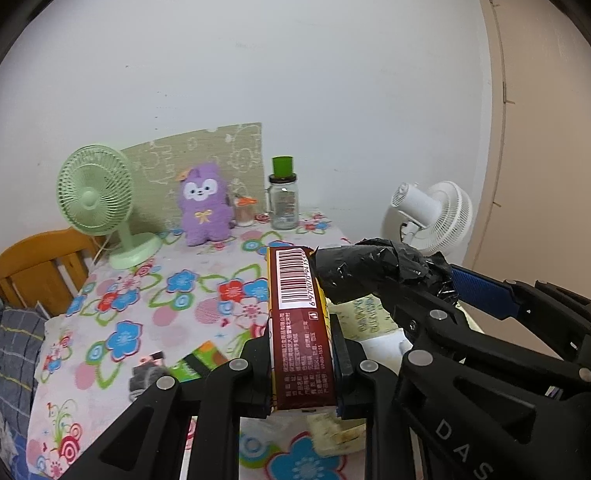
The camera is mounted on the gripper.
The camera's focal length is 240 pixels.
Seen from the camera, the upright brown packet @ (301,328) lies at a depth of 8 cm.
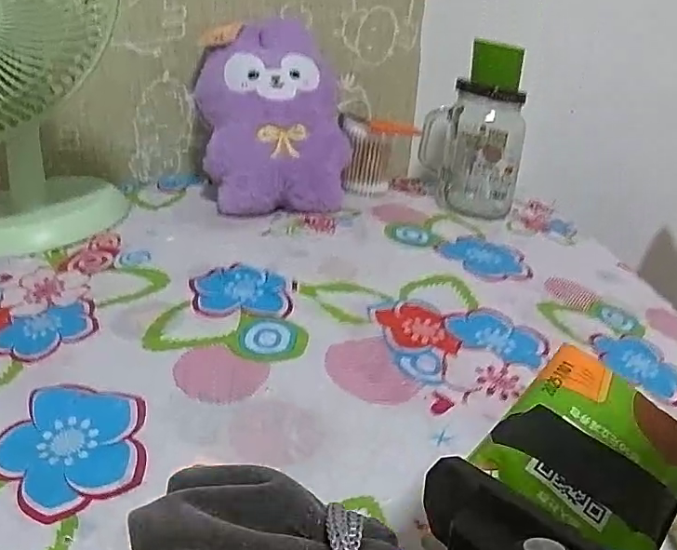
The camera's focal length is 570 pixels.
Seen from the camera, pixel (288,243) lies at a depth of 47 cm.
